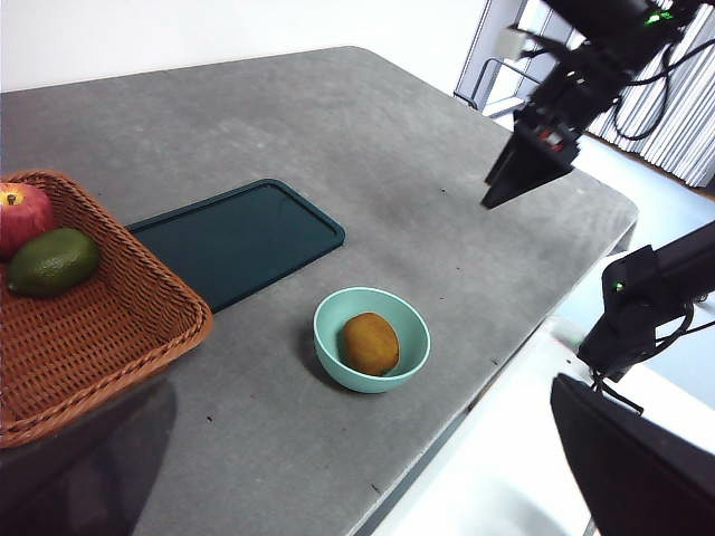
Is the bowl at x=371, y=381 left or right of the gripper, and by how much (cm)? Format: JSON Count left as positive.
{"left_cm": -0.4}
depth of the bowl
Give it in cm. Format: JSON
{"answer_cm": 47.3}
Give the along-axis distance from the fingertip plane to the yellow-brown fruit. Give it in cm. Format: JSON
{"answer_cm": 34.5}
